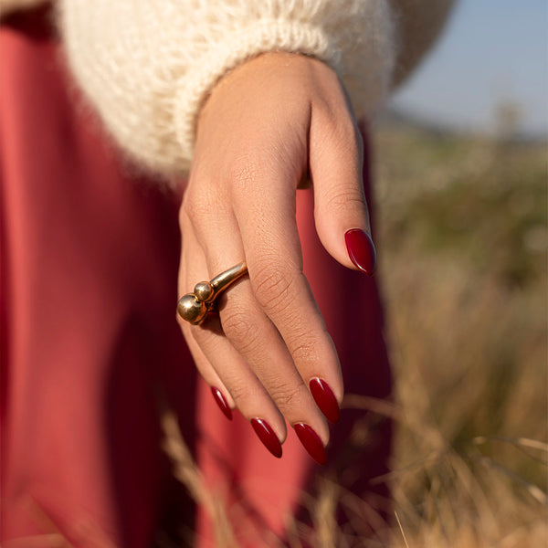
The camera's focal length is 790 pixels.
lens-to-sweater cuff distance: 34 centimetres.
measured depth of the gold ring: 32 centimetres.
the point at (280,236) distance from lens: 31 centimetres.
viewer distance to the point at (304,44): 34 centimetres.
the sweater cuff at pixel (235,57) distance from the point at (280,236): 9 centimetres.
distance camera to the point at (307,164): 33 centimetres.
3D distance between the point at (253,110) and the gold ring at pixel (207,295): 8 centimetres.
